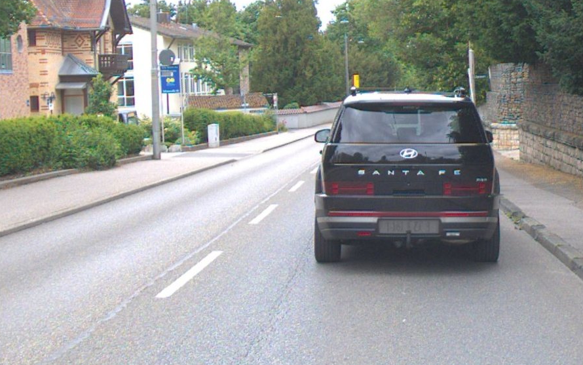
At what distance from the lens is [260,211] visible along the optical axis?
56.5ft

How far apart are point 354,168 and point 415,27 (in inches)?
1739

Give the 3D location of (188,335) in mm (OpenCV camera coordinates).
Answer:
(-718, 1025, 7671)

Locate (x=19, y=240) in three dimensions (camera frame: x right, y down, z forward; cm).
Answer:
(-383, 76, 1560)

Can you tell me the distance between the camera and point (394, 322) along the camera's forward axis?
7.87 meters

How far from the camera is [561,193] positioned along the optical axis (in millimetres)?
17846

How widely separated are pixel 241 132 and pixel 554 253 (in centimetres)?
5235

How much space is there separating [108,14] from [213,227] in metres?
52.0

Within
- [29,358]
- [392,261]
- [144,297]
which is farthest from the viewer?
[392,261]

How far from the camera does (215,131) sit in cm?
5101

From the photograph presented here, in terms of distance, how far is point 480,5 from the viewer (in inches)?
968

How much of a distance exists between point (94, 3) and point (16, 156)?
135 ft

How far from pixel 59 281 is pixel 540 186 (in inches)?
444

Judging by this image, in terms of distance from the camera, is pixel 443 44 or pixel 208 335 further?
pixel 443 44

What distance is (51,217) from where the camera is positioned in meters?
18.3

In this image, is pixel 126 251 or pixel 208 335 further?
pixel 126 251

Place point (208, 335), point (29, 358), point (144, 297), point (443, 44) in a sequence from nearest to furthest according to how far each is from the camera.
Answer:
point (29, 358), point (208, 335), point (144, 297), point (443, 44)

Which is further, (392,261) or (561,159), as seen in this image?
(561,159)

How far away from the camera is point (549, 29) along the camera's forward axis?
17182mm

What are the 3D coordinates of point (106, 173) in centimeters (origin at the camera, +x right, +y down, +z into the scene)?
(-530, -27, 3131)

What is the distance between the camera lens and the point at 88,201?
21315 mm

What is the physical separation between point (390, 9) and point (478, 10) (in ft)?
88.5

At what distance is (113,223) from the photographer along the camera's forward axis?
17267 millimetres
